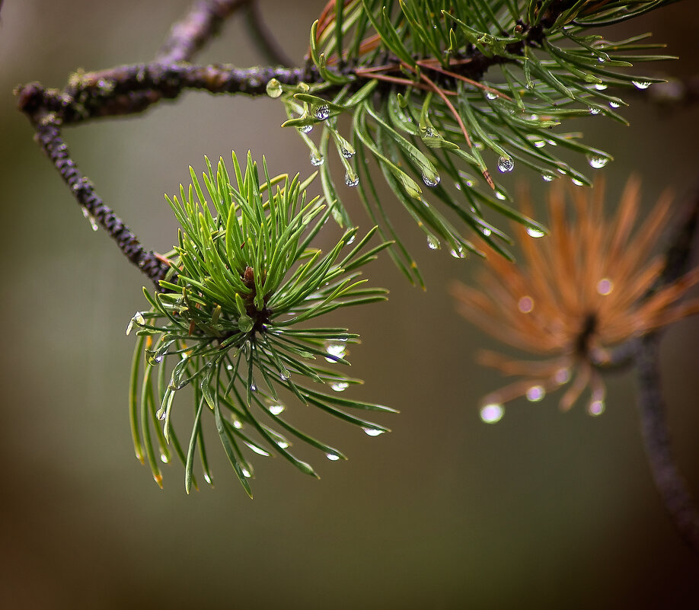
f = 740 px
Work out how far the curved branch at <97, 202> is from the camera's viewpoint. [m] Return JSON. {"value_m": 0.182}
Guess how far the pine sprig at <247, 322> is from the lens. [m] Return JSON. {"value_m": 0.169}
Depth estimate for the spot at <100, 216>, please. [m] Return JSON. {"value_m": 0.179}
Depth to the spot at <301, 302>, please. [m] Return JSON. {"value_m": 0.180}
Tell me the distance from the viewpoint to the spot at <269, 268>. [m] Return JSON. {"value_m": 0.177}
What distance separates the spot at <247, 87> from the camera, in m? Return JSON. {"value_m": 0.196}
